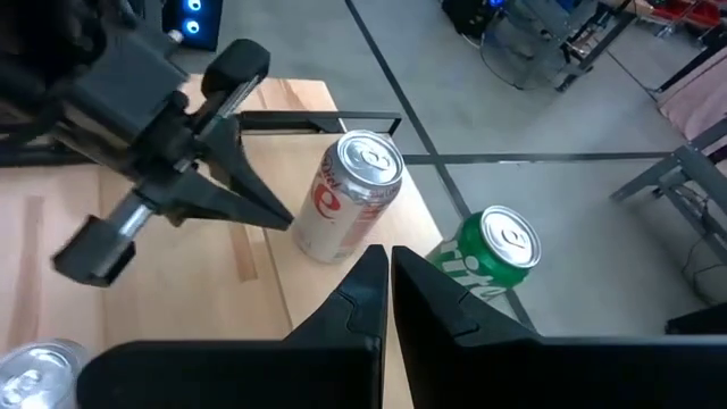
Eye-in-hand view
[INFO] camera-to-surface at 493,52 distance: 3.09 m.
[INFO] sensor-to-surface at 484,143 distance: 2.34 m.
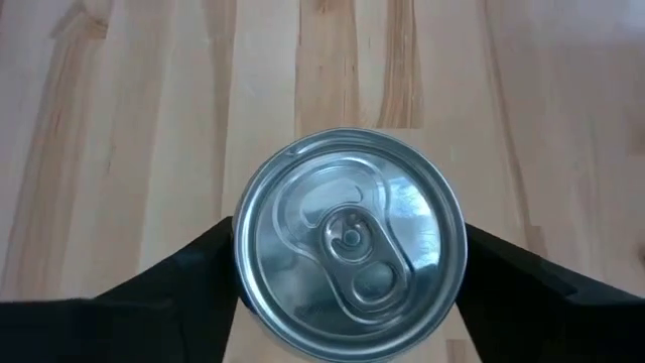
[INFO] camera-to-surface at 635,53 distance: 0.23 m.
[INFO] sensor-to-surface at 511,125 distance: 0.22 m.
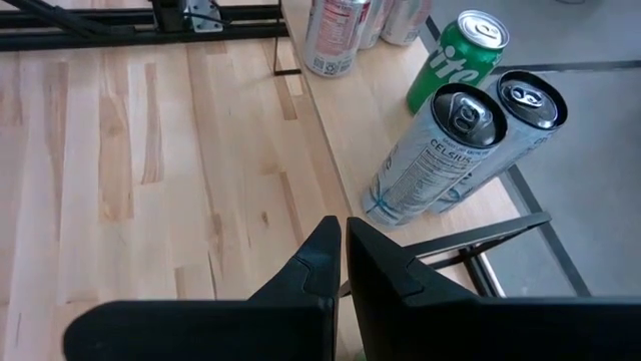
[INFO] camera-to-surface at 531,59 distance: 2.12 m.
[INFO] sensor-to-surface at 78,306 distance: 0.38 m.
